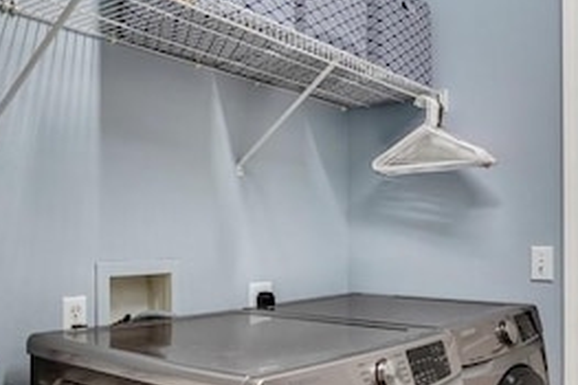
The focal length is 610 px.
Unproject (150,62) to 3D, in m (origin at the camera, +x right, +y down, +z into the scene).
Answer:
(-0.43, -0.39, 1.86)

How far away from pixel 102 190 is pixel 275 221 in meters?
0.78

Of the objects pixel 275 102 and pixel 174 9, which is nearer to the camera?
pixel 174 9

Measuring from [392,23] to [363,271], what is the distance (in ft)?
3.31

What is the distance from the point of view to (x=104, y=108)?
171 centimetres

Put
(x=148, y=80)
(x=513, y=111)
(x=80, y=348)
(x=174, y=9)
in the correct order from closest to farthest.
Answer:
(x=80, y=348) → (x=174, y=9) → (x=148, y=80) → (x=513, y=111)

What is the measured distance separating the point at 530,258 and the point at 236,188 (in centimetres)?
107

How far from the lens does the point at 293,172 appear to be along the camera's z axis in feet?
7.89

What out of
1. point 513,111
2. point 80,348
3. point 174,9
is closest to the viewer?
point 80,348

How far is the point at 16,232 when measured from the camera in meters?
1.47

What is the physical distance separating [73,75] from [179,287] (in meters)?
0.70

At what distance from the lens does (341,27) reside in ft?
6.72

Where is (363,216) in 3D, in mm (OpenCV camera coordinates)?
(312, 112, 2650)

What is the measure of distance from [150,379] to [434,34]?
1897 millimetres

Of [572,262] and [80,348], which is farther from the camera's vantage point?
[572,262]

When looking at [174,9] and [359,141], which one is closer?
[174,9]

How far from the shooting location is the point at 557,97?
7.30ft

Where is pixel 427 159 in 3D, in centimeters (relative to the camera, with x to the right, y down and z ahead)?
(50, -11, 231)

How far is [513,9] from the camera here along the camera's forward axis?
235 cm

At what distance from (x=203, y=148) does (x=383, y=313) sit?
79 cm

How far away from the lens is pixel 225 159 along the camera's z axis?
6.91 feet

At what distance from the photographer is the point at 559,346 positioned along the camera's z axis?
2.13 m

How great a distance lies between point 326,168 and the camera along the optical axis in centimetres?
259
